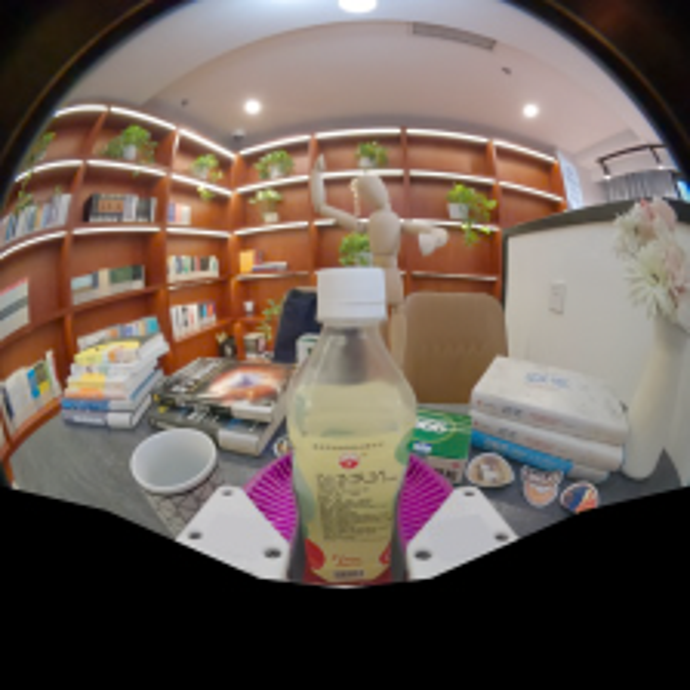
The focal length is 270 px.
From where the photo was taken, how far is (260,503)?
0.286ft

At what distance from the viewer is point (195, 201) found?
6.251 feet

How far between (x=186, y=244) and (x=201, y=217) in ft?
1.125

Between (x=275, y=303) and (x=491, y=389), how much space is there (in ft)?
7.579

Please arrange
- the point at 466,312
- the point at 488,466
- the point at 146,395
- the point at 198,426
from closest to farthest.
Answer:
1. the point at 488,466
2. the point at 198,426
3. the point at 146,395
4. the point at 466,312

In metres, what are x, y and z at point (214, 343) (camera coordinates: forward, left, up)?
(2.355, 1.266, 0.001)

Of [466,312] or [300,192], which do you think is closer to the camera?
[466,312]

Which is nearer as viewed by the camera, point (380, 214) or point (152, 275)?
point (380, 214)

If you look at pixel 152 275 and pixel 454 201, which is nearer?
pixel 152 275

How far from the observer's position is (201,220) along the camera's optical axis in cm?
205.4

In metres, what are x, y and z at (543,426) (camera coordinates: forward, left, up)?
(0.243, -0.234, -0.099)

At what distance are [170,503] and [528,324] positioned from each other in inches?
44.62

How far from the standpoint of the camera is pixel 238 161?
6.745 ft

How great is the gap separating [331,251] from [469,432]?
7.494 feet

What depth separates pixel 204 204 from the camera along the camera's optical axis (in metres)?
2.033

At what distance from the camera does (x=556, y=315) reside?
2.183 feet

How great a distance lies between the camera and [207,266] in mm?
2132

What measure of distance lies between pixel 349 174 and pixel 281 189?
0.691m

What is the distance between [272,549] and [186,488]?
0.387 ft

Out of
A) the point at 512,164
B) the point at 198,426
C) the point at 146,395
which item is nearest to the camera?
the point at 198,426

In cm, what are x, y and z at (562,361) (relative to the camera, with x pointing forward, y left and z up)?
(62.8, -66.7, -5.7)

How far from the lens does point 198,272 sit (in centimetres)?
202.8

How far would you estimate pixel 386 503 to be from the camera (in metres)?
0.097
